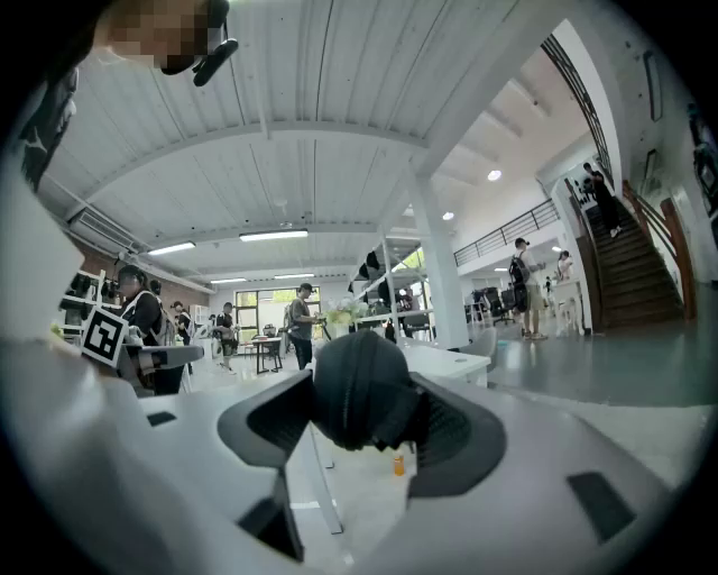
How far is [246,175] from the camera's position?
67.69 inches

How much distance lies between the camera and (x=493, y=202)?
5.452 meters

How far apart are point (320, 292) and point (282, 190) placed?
11.760 feet

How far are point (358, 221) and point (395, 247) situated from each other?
4.974 feet

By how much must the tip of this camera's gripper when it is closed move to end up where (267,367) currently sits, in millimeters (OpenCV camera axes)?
(-2286, 1870, 3456)

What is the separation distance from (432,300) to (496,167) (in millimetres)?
6130

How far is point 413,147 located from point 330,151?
3.149 feet

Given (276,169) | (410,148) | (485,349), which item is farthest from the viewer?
(276,169)

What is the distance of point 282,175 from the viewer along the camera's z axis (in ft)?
6.188

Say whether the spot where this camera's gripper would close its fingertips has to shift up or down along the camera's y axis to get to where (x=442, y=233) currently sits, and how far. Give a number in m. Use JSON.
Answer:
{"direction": "up", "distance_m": 0.668}

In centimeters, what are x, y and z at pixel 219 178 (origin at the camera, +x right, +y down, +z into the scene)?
(-189.7, -146.9, 159.7)

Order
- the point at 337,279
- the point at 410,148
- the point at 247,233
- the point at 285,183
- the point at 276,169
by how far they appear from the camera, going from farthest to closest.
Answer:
the point at 337,279, the point at 247,233, the point at 285,183, the point at 276,169, the point at 410,148

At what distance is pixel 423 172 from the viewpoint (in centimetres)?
181.8

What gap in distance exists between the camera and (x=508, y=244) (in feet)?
18.036

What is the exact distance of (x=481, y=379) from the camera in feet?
1.963

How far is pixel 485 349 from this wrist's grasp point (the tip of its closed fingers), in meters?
1.520

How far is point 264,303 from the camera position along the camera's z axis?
195.74 inches

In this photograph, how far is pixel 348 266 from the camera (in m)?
5.321

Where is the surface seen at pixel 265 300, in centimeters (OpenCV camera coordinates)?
(-312.0, 38.3, 499.6)

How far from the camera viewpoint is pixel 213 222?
2.394m

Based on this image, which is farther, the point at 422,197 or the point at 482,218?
the point at 482,218

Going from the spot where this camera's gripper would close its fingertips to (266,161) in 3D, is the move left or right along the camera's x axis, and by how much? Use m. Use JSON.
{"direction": "left", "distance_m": 1.157}

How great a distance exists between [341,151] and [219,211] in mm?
2242

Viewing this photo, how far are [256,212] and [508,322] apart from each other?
6.983 meters

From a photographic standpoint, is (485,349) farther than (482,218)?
No

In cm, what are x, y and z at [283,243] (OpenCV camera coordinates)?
(-184.6, -106.3, 366.8)

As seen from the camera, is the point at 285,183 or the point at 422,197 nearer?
the point at 422,197
